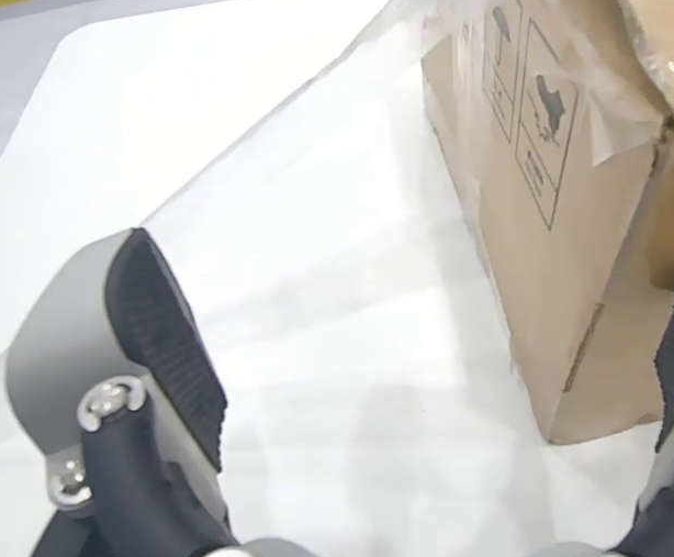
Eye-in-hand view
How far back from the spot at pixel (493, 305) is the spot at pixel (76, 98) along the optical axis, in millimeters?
158
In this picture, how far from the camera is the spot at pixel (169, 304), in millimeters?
105
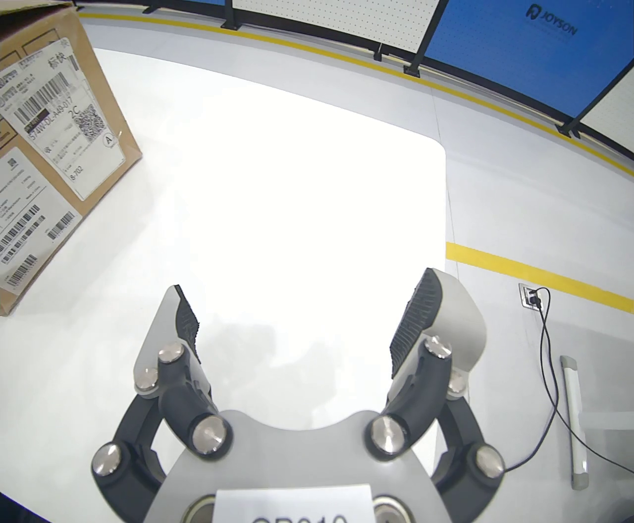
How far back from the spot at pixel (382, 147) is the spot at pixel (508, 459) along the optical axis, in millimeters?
270
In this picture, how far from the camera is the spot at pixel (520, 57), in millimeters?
1457
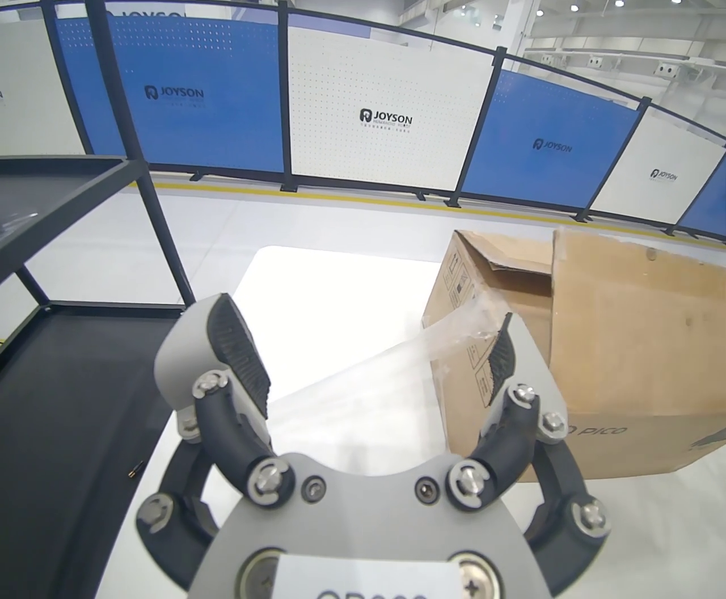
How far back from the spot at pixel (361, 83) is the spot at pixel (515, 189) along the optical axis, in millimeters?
576
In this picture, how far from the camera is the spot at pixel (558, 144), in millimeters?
2147
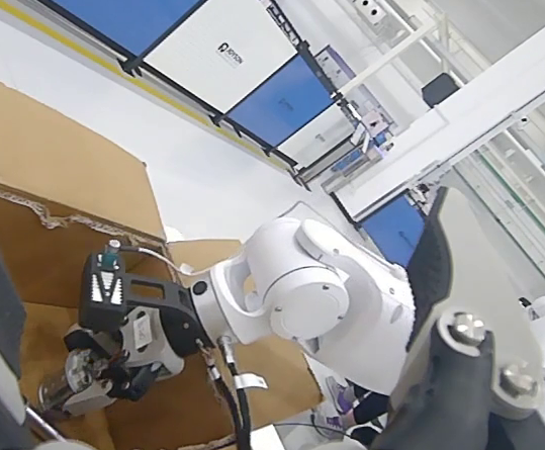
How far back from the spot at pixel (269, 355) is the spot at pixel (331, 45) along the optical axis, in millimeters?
7583
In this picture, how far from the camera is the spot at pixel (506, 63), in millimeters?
6598
